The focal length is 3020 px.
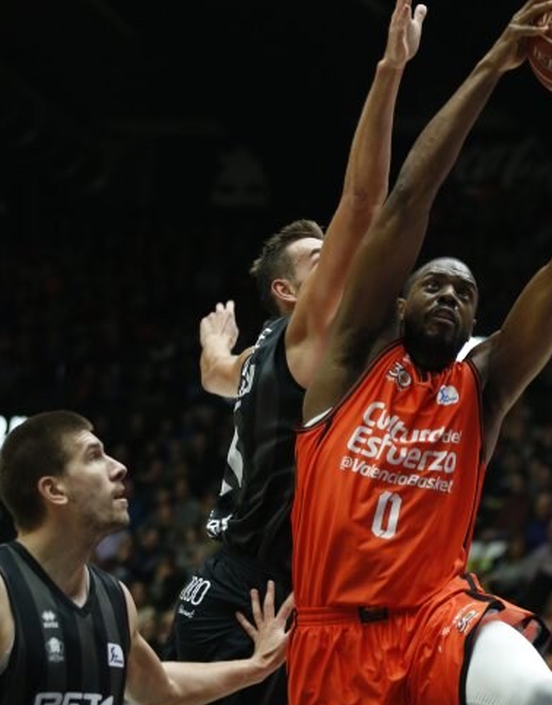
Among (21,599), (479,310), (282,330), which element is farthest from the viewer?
(479,310)

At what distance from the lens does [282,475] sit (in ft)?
32.6

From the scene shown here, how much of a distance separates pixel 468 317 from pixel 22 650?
1870 millimetres

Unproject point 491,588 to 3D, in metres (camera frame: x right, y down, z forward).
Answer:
(1.75, 1.92, 24.48)

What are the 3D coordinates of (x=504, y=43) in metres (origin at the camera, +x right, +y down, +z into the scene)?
(0.67, -0.91, 8.90)

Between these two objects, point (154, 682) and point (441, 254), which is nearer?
point (154, 682)

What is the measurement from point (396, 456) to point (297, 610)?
0.66m

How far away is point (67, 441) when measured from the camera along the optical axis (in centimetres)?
860

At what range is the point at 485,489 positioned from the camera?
2895cm

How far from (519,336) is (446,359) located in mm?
279

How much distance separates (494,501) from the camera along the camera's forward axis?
2803 centimetres

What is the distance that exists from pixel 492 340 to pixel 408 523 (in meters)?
0.86

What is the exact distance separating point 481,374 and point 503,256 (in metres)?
28.5

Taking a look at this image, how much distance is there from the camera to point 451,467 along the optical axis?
8901mm

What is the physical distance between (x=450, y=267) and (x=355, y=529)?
0.87 metres

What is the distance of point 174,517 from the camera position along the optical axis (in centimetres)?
3105

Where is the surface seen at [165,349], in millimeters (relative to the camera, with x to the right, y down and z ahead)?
(-1470, -39, 40315)

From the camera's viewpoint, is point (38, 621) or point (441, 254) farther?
point (441, 254)

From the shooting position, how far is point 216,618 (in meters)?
10.1

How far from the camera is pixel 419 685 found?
8.61 meters

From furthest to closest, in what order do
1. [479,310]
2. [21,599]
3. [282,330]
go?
[479,310], [282,330], [21,599]

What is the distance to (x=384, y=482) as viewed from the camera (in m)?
8.82

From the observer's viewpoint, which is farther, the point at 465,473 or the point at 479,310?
the point at 479,310
